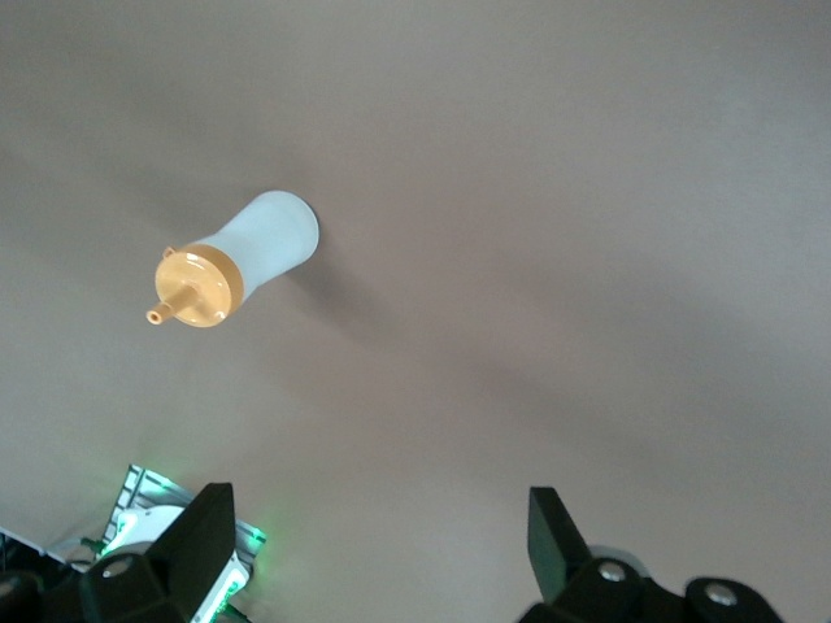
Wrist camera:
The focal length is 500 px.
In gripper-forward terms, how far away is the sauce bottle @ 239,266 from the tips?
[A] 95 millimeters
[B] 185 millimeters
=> [B] 185 millimeters
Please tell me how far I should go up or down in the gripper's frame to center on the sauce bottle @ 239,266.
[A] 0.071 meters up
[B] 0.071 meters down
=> [A] 0.071 meters up
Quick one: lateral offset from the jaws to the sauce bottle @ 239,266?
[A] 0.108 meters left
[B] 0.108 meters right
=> [A] 0.108 meters left
